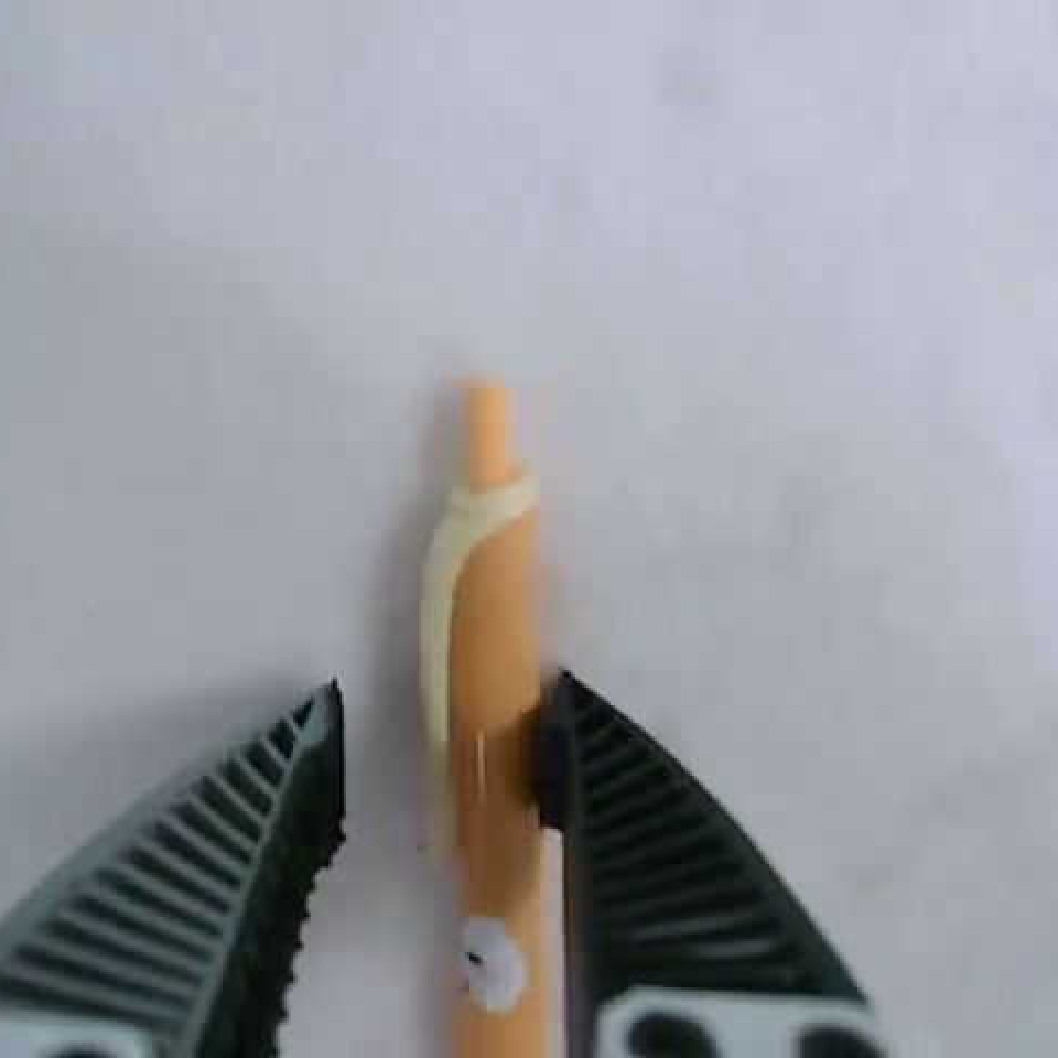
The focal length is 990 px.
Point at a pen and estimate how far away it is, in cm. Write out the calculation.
Location: (479, 574)
Edge pixels: (427, 721), (533, 719)
Size in the image = √((533 - 427)² + (721 - 719)²) = 106 px
Actual size ≈ 1.4 cm
Distance from the camera = focal length · actual size / size in the image = 990 · 1.4 / 106 = 13.1 cm
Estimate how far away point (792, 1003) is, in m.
0.077
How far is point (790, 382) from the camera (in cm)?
12.1
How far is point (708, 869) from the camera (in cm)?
9.2
